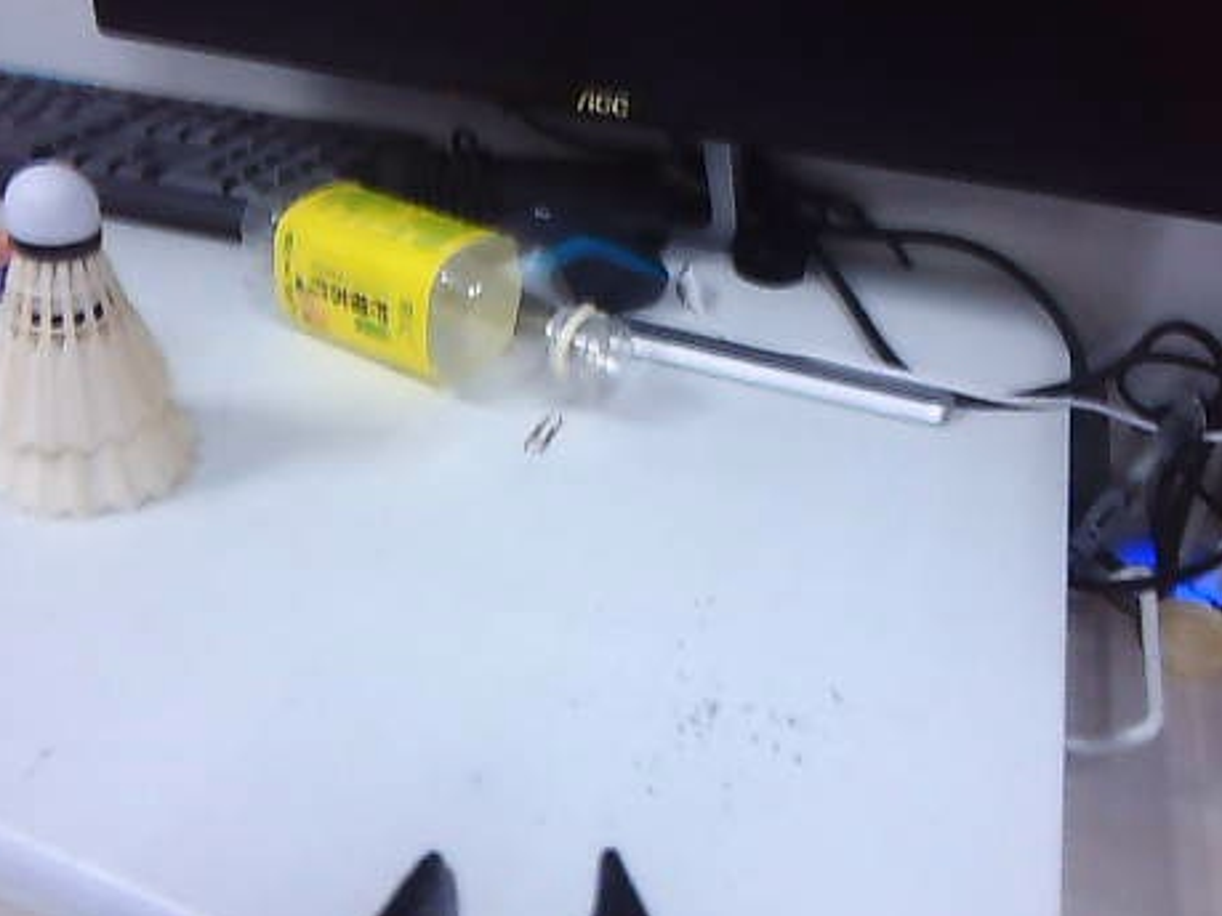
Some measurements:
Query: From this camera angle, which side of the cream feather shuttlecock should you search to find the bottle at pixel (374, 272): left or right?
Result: right
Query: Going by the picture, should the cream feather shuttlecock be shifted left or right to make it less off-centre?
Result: right
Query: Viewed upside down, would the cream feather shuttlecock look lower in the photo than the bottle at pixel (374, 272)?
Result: no
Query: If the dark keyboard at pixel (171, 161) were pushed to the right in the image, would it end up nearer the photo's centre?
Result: yes
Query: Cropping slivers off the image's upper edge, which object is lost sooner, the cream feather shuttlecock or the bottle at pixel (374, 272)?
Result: the bottle
